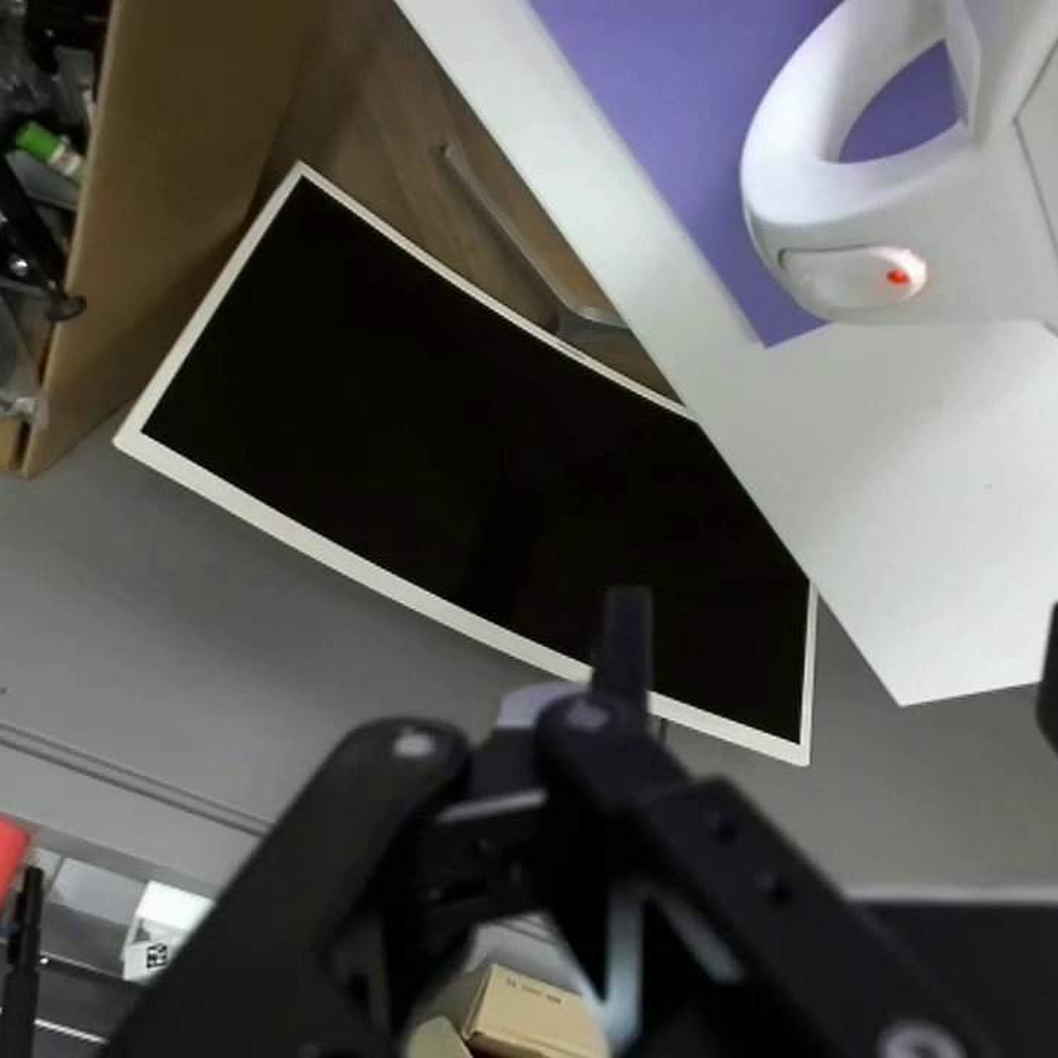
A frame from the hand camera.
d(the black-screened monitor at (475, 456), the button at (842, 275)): 0.904 m
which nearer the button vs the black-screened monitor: the button
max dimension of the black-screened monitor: 0.736 m
